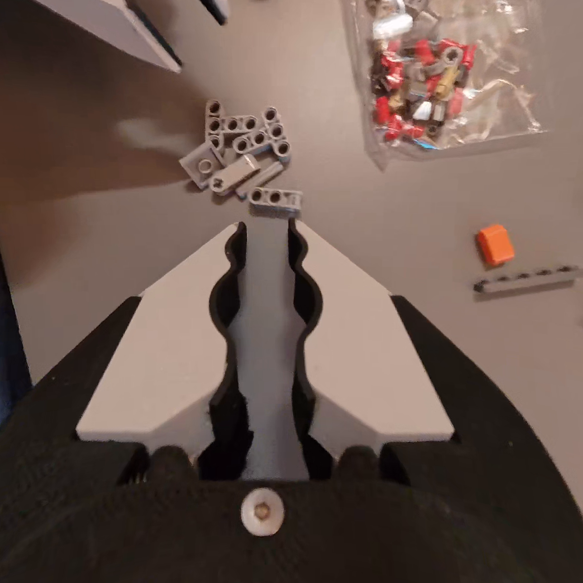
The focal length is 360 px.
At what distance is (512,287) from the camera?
15.2cm

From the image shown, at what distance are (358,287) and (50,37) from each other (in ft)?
0.63

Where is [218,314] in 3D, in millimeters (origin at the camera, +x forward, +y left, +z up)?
(94, 19, -6)

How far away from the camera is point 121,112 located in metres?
0.16

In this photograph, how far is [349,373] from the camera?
0.251 ft

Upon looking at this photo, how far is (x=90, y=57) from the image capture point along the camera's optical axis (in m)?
0.16

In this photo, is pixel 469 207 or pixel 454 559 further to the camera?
pixel 469 207

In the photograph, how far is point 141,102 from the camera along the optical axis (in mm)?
160

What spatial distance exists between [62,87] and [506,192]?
0.684 ft

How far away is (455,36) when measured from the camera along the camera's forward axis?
149mm

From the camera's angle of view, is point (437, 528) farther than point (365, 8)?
No

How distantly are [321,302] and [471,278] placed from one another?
0.315ft

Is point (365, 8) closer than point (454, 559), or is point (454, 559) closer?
point (454, 559)

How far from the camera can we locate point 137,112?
6.30 inches

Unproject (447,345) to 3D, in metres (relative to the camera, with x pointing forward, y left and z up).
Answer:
(0.084, -0.034, -0.011)

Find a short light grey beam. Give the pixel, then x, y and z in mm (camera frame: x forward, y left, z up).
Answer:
[275, 199], at (158, 8, 42)

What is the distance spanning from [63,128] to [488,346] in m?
0.22

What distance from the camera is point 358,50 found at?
0.16 metres
